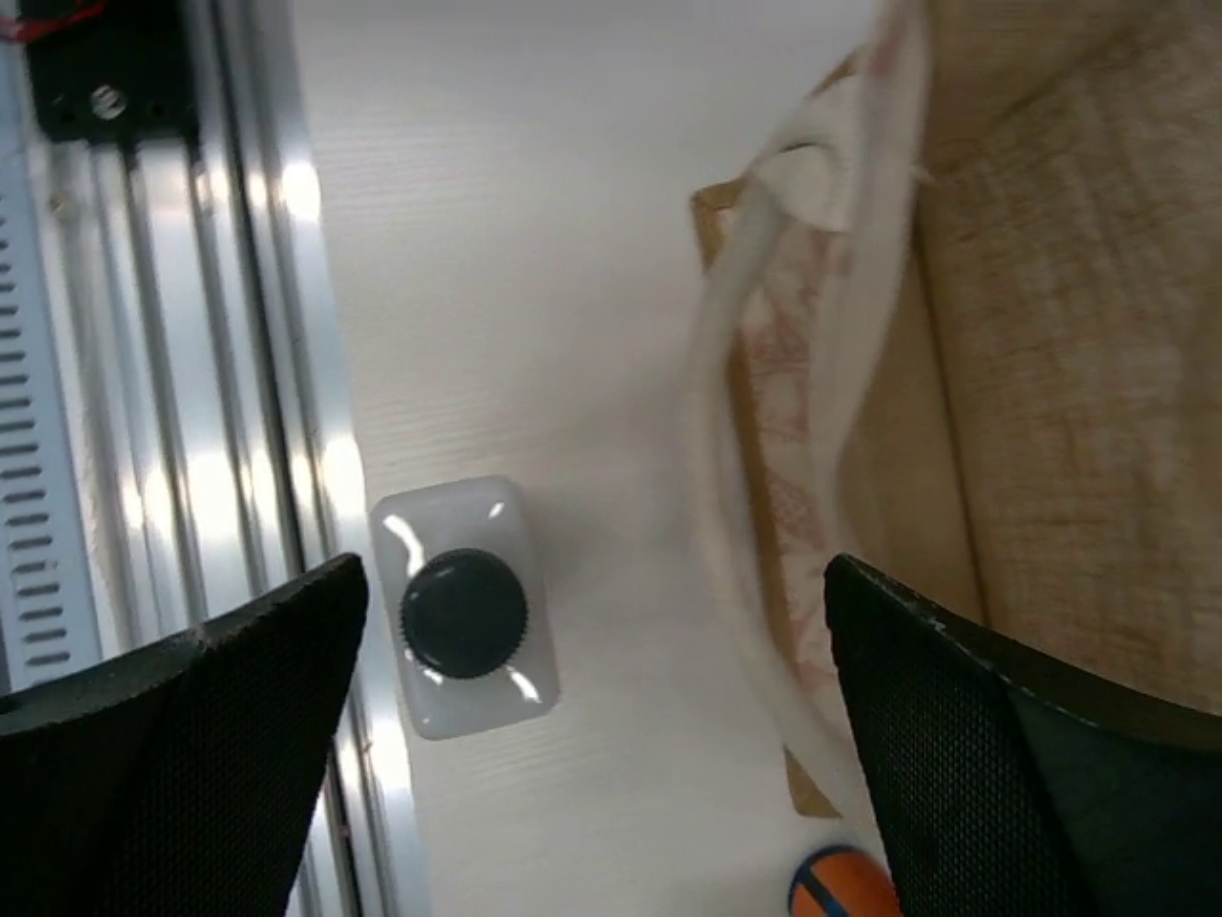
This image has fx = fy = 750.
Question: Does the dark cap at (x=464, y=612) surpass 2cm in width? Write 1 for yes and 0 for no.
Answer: 1

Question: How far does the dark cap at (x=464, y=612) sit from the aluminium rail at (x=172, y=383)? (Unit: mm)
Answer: 245mm

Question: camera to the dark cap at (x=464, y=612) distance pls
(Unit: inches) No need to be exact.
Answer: 8in

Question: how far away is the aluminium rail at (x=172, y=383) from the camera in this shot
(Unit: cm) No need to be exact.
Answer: 36cm

